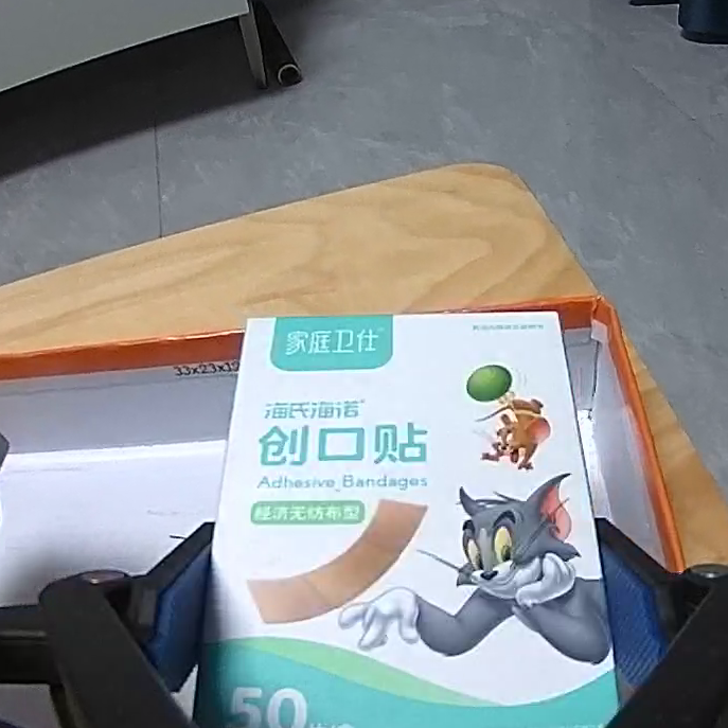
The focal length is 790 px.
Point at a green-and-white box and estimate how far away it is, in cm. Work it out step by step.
Pixel: (409, 592)
Opposite edges: (215, 529), (595, 538)
Size in pixels = sqrt((595 - 215)^2 + (538 - 529)^2) = 380 px
Actual size ≈ 6.1 cm
Depth = focal length * actual size / size in pixels = 790 * 6.1 / 380 = 12.7 cm
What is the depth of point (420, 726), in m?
0.101
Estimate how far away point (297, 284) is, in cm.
33.1
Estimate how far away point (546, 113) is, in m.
1.155
